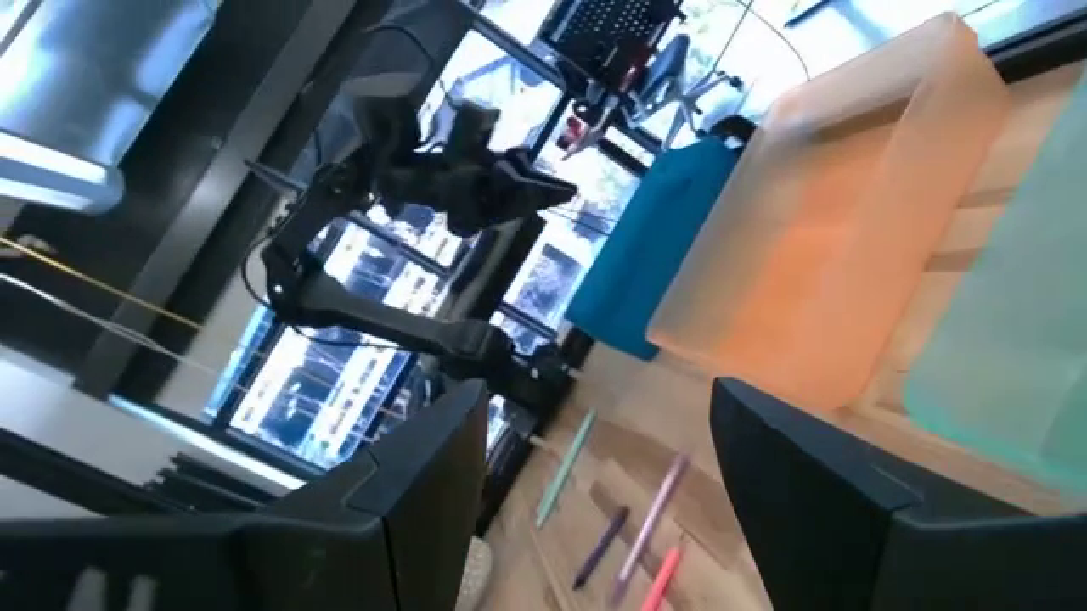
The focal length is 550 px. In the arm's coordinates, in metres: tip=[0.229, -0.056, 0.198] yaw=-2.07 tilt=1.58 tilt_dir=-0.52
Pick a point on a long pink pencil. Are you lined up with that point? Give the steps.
Long pink pencil: at (681, 460)
Where the gripper would land if lowered vertically: below the image
Gap right in the image ≈ -0.129 m
Gap up in the image ≈ 0.287 m
Image right, in the arm's axes = (cos(yaw), sin(yaw)) = (cos(-2.07), sin(-2.07)) = (-0.479, -0.878)
Image up, in the arm's axes = (-sin(yaw), cos(yaw)) = (0.878, -0.479)
Move = gap right * image right + gap up * image up = -0.129 * (-0.479, -0.878) + 0.287 * (0.878, -0.479) = (0.314, -0.024) m
Target = tip + move = (0.229, -0.056) + (0.314, -0.024) = (0.543, -0.080) m
Distance to move = sqrt(0.314^2 + (-0.024)^2) = 0.315 m
Lined up (within 0.02 m)? 0.315 >= 0.02, so no
